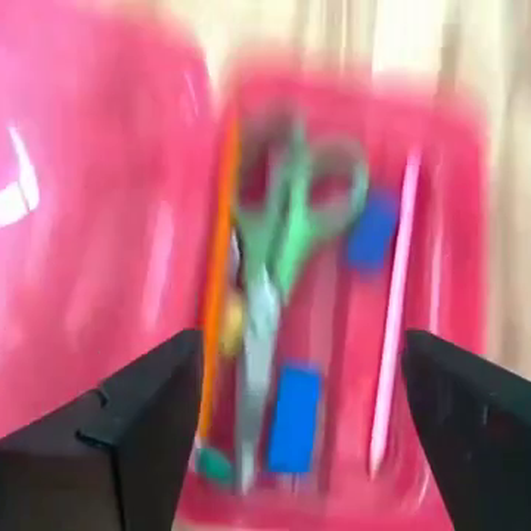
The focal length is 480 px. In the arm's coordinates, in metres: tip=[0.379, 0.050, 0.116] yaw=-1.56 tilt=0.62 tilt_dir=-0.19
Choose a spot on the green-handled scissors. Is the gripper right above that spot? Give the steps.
Green-handled scissors: pixel (280, 221)
Spot straight below the gripper: (254, 374)
Offset right in the picture ≈ 0.013 m
Offset up in the picture ≈ 0.078 m
Picture right, in the arm's axes = (cos(yaw), sin(yaw)) = (cos(-1.56), sin(-1.56)) = (0.011, -1.000)
Picture up, in the arm's axes = (-sin(yaw), cos(yaw)) = (1.000, 0.011)
Move = offset right × picture right + offset up × picture up = 0.013 × (0.011, -1.000) + 0.078 × (1.000, 0.011) = (0.078, -0.012) m
Target = tip + move = (0.379, 0.050) + (0.078, -0.012) = (0.457, 0.038) m
Distance to move = √(0.078² + (-0.012)²) = 0.079 m
Lined up (within 0.02 m)? 0.079 ≥ 0.02, so no
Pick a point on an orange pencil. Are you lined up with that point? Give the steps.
Orange pencil: pixel (219, 280)
Spot straight below the gripper: (254, 374)
Offset right in the picture ≈ -0.019 m
Offset up in the picture ≈ 0.045 m
Picture right, in the arm's axes = (cos(yaw), sin(yaw)) = (cos(-1.56), sin(-1.56)) = (0.011, -1.000)
Picture up, in the arm's axes = (-sin(yaw), cos(yaw)) = (1.000, 0.011)
Move = offset right × picture right + offset up × picture up = -0.019 × (0.011, -1.000) + 0.045 × (1.000, 0.011) = (0.045, 0.019) m
Target = tip + move = (0.379, 0.050) + (0.045, 0.019) = (0.424, 0.069) m
Distance to move = √(0.045² + 0.019²) = 0.049 m
Lined up (within 0.02 m)? 0.049 ≥ 0.02, so no
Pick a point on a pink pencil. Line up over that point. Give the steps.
Pink pencil: pixel (397, 295)
Spot straight below the gripper: (254, 374)
Offset right in the picture ≈ 0.075 m
Offset up in the picture ≈ 0.041 m
Picture right, in the arm's axes = (cos(yaw), sin(yaw)) = (cos(-1.56), sin(-1.56)) = (0.011, -1.000)
Picture up, in the arm's axes = (-sin(yaw), cos(yaw)) = (1.000, 0.011)
Move = offset right × picture right + offset up × picture up = 0.075 × (0.011, -1.000) + 0.041 × (1.000, 0.011) = (0.042, -0.075) m
Target = tip + move = (0.379, 0.050) + (0.042, -0.075) = (0.421, -0.025) m
Distance to move = √(0.042² + (-0.075)²) = 0.086 m
Lined up already (within 0.02 m)? 0.086 ≥ 0.02, so no
